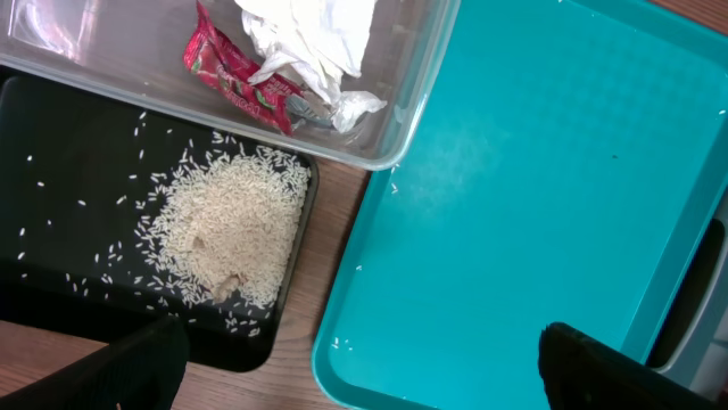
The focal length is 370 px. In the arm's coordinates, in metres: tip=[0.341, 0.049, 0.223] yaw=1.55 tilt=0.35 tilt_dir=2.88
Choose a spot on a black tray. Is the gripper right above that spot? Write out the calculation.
Black tray: at (68, 171)
Where the gripper would land: (342, 215)
Gap right in the image ~ -0.224 m
Gap up in the image ~ 0.036 m
Image right, in the arm's axes = (cos(yaw), sin(yaw)) = (cos(1.55), sin(1.55)) = (0.021, 1.000)
Image up, in the arm's axes = (-sin(yaw), cos(yaw)) = (-1.000, 0.021)
Move = gap right * image right + gap up * image up = -0.224 * (0.021, 1.000) + 0.036 * (-1.000, 0.021) = (-0.041, -0.223) m
Goal = tip + move = (0.341, 0.049) + (-0.041, -0.223) = (0.300, -0.174) m
Distance to move = sqrt((-0.041)**2 + (-0.223)**2) = 0.227 m
Lined up (within 0.02 m)? 0.227 >= 0.02, so no
